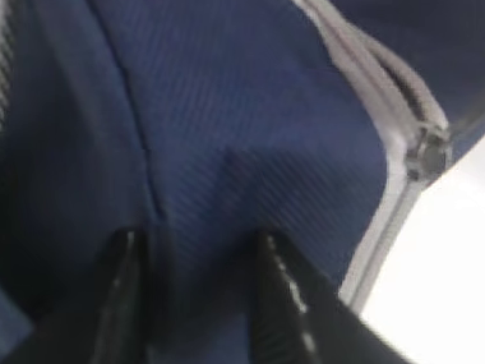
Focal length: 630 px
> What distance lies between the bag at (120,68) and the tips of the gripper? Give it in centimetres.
4.5 centimetres.
